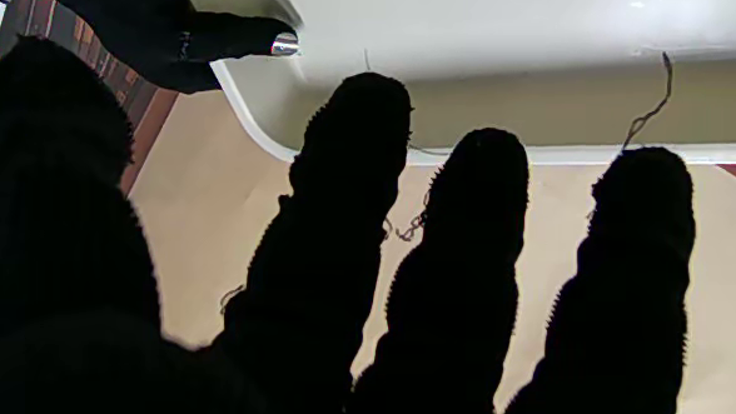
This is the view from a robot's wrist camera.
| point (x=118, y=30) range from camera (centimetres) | 35.0 |
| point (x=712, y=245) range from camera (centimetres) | 69.8 |
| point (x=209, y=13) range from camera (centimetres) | 37.2 |
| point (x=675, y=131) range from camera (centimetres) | 32.0 |
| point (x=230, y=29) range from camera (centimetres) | 36.6 |
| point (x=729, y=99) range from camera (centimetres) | 31.6 |
